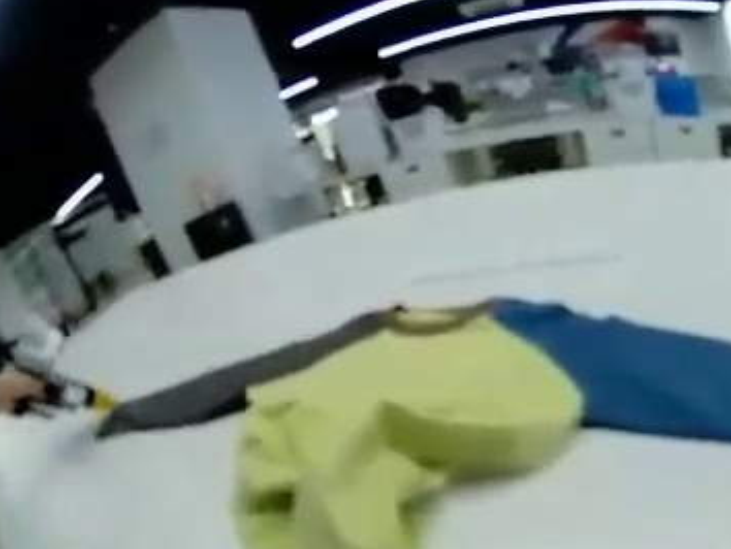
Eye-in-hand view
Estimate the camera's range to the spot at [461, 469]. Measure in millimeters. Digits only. 268
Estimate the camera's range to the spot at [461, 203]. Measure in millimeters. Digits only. 997
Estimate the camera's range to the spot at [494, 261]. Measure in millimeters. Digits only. 599
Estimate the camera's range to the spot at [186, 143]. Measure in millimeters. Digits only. 2848
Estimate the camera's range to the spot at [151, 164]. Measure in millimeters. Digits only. 3005
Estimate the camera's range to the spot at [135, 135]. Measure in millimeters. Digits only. 2956
